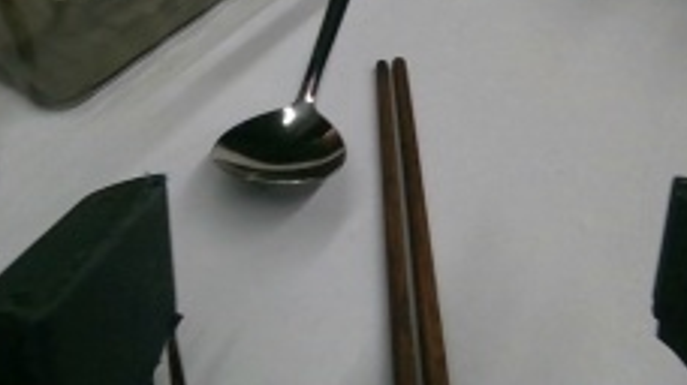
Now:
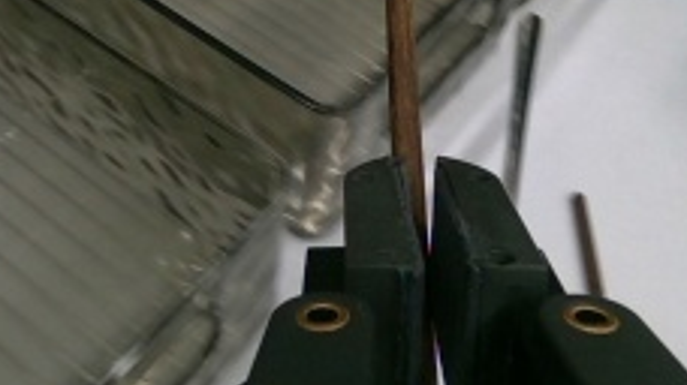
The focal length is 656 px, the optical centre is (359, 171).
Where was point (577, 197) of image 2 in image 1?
[397, 62]
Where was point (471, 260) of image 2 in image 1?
on the gripper
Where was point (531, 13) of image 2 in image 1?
out of view
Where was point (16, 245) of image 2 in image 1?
out of view
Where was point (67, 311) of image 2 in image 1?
out of view
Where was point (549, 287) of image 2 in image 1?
on the gripper
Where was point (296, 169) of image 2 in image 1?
out of view
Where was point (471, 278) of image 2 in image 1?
on the gripper
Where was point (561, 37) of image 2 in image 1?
out of view
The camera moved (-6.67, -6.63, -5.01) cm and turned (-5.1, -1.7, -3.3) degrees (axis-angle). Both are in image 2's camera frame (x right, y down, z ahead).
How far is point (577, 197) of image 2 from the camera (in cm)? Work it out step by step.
In image 1: (397, 62)
Lens distortion: small
With the camera's turn undone = (397, 62) rotated by (5.1, 1.7, 3.3) degrees = (426, 4)
Parallax in y = 4 - 197 = -193 px
Pixels from centre = 4 - 171 = -167 px
Depth = (focal length * move down - pixels from centre * move ahead) / parallax = (656 * (-6.63) - (-167) * (-5.01)) / (-193) = (-4349.28 - 836.67) / (-193) = -5185.95 / (-193) = 26.9 cm
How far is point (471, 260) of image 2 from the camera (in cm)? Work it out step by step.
In image 1: it moves with the camera, so can't triangulate
Depth ≈ 7.7 cm
